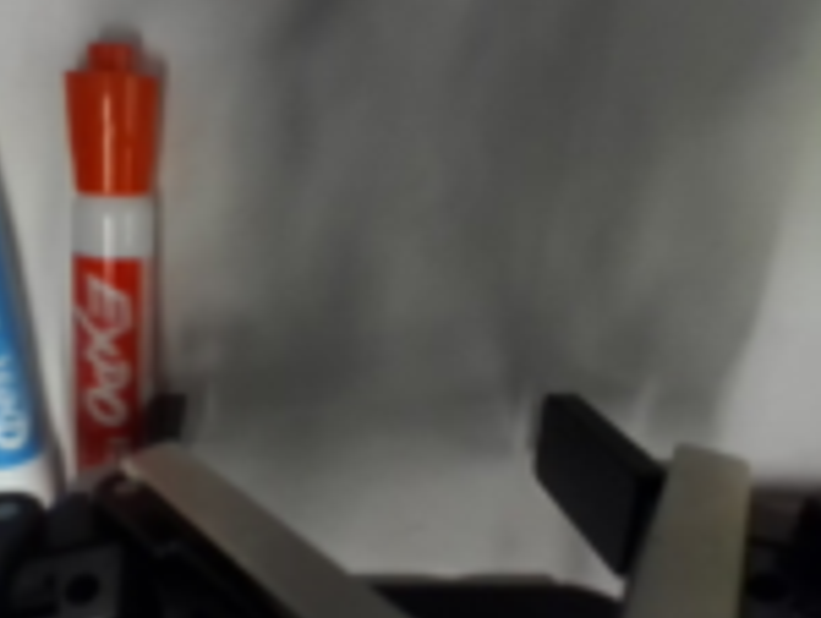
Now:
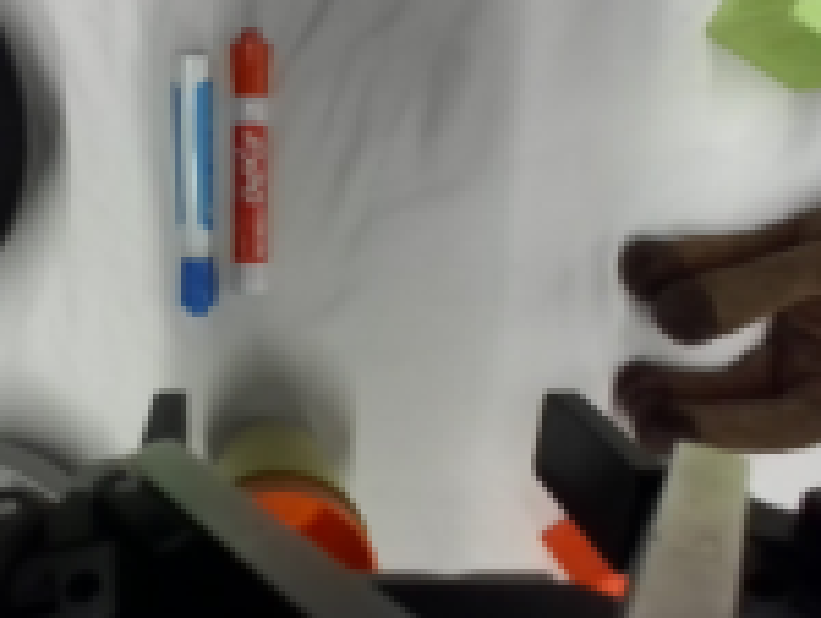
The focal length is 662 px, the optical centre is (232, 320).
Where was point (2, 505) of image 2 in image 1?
on the gripper
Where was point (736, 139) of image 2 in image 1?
out of view
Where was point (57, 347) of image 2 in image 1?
out of view
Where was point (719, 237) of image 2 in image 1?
out of view
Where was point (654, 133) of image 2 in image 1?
[755, 298]
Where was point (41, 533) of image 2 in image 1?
on the gripper
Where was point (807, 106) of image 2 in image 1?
out of view
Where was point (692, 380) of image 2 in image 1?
out of view
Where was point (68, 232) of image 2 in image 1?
out of view
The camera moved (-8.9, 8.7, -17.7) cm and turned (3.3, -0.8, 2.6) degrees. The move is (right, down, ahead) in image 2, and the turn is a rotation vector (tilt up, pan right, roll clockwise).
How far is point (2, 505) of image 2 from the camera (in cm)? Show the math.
Match in image 1: it moves with the camera, so can't triangulate
Depth by eye ≈ 10.0 cm
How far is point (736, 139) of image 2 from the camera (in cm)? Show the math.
Match in image 1: out of view, so can't triangulate
Depth by eye ≈ 31.2 cm
